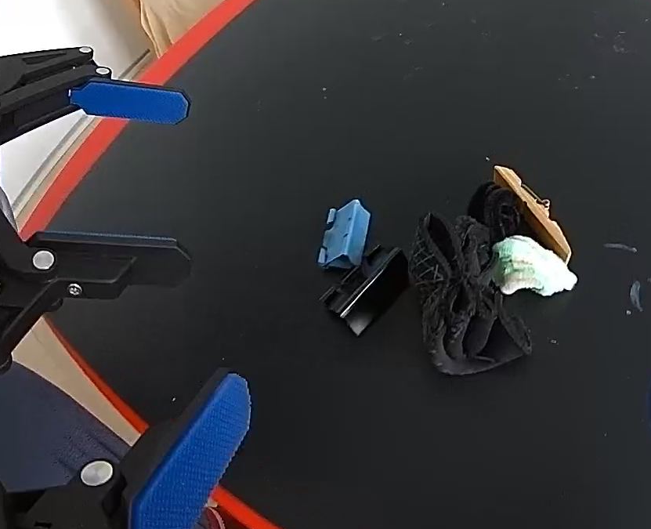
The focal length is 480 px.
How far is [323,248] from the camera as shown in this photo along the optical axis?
23.4 centimetres

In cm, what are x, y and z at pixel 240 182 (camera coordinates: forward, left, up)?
(28.8, 5.3, 4.9)

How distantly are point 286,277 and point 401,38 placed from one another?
194mm

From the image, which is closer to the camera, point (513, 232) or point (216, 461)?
point (216, 461)

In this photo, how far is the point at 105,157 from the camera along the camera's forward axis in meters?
0.360

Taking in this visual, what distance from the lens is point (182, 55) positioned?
0.404m

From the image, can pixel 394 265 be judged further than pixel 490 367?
Yes

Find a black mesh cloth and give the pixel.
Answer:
(466, 290)

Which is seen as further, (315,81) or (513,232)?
(315,81)

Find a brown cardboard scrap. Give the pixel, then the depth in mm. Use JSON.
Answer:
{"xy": [537, 215], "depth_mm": 197}

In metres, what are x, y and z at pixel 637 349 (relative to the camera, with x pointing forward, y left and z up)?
(0.165, -0.125, -0.037)

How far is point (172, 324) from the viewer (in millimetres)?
252

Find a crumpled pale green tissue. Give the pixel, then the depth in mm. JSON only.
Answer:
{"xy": [534, 266], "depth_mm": 183}

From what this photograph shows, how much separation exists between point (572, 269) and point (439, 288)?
0.068 m

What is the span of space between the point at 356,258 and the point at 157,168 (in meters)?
0.180

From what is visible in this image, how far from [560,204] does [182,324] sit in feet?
0.665

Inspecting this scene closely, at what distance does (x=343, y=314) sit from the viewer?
7.97 inches

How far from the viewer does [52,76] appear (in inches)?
7.46

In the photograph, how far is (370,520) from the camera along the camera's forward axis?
17.2 centimetres

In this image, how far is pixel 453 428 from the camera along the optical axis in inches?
7.06
